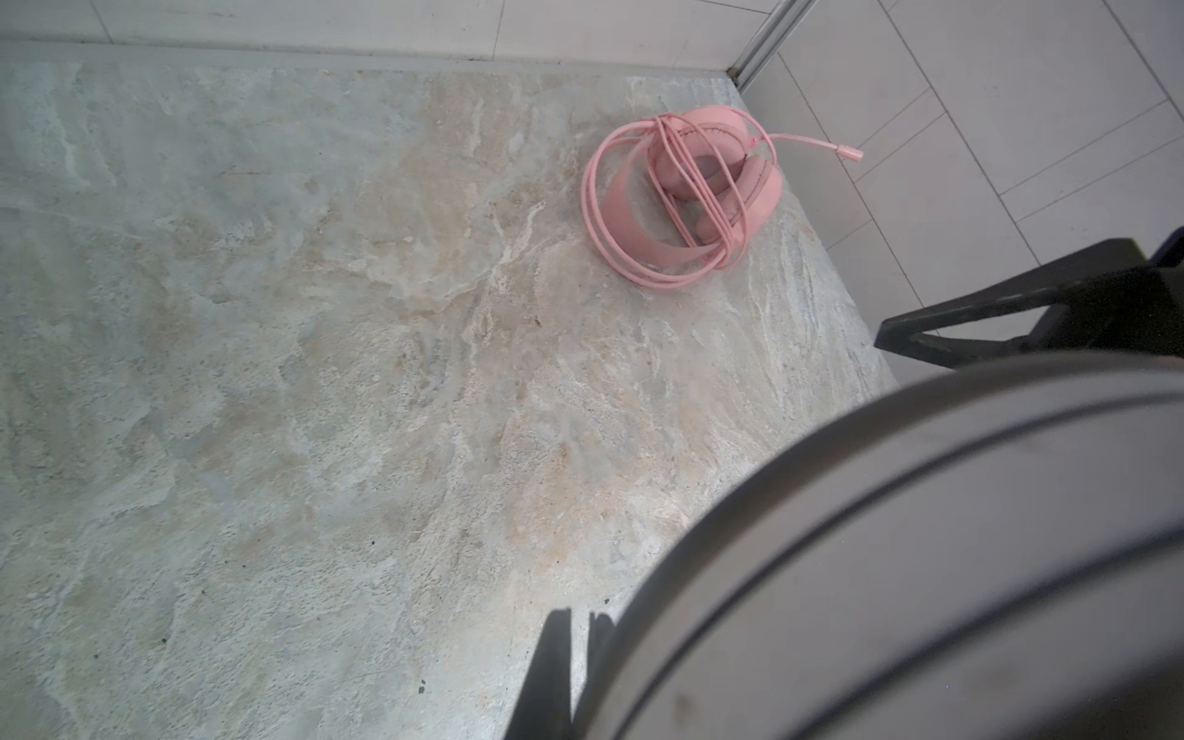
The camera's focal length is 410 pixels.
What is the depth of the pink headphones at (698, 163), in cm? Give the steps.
Actual span ≈ 15.8 cm
Edges: (658, 115), (755, 232)
Span in the image = √((755 - 658)² + (232 - 115)²) = 152 px
Distance from the camera = focal length × actual span / span in the image = 410 × 15.8 / 152 = 42.6 cm
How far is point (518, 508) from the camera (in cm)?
33.1
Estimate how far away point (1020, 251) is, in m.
0.528
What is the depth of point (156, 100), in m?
0.309
